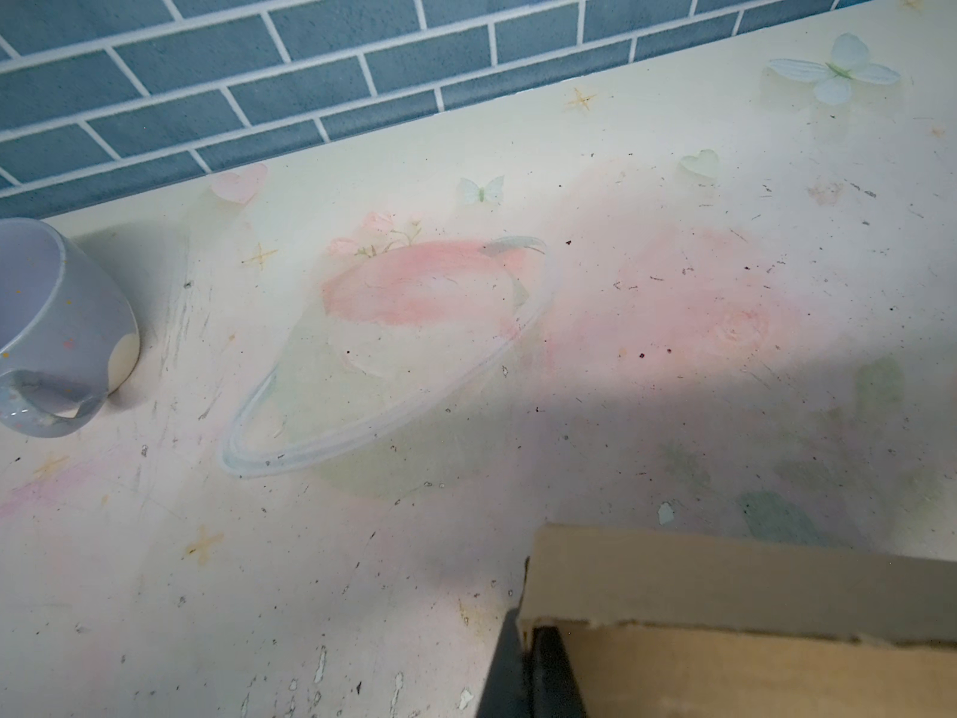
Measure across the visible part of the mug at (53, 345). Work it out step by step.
Physical size: about 12.8 cm
Edge pixels: (53, 228), (53, 437)
Size in the image = 437 - 228 = 209 px
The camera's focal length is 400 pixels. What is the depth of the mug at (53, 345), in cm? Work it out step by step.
Distance = focal length * physical size / size in the image = 400 * 12.8 / 209 = 24.5 cm
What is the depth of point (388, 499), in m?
0.259
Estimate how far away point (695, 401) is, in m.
0.273
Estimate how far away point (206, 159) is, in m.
0.413
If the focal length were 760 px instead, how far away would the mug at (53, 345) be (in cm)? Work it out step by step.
Distance = focal length * physical size / size in the image = 760 * 12.8 / 209 = 46.5 cm
